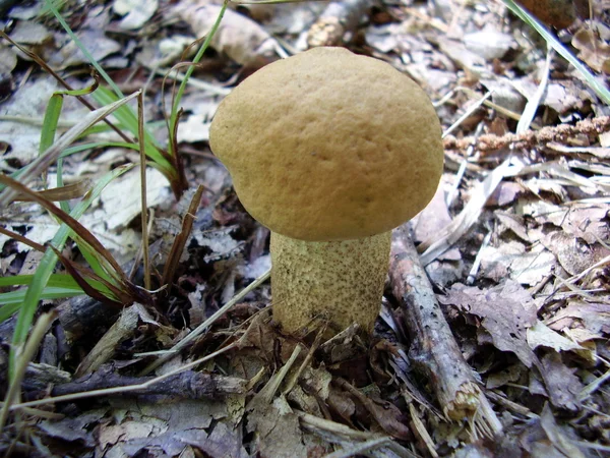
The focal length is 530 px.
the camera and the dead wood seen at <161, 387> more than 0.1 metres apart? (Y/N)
Y.
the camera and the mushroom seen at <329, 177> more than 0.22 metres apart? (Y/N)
N.
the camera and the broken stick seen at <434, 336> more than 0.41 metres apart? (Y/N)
N.
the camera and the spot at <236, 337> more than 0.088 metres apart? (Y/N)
Y.
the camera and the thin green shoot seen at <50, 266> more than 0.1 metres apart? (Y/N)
Y.
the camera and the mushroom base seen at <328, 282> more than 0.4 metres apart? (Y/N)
N.
